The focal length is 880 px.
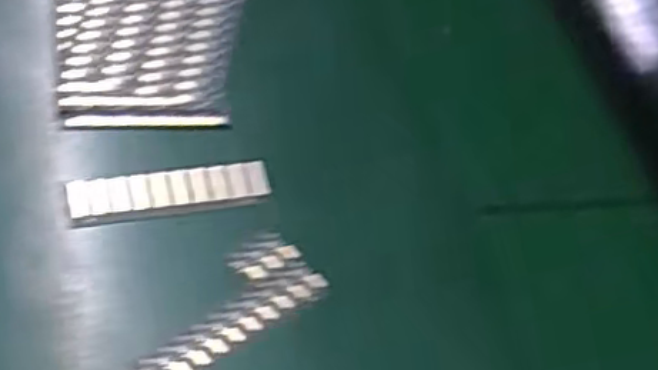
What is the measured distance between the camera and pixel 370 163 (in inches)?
18.18

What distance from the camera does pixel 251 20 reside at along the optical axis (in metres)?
0.51

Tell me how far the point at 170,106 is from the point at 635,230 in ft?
0.87

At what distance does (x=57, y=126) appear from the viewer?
0.45 meters

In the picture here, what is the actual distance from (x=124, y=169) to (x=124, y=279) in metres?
0.06

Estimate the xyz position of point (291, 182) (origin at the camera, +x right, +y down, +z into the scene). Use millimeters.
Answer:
(-21, -1, 456)

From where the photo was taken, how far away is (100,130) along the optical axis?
0.45m

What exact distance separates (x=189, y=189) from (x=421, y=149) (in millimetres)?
121

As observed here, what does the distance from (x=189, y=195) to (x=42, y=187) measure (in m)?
0.07

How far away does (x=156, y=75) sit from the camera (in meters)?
0.48

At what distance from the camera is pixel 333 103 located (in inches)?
18.77

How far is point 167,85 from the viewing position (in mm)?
474

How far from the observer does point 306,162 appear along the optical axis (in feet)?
1.51

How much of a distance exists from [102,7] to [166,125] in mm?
91

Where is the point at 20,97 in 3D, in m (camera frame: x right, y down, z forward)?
(-0.164, -0.047, 0.453)

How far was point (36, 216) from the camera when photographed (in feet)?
1.35

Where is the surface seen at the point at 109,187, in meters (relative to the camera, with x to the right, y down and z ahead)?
(-0.110, 0.001, 0.427)
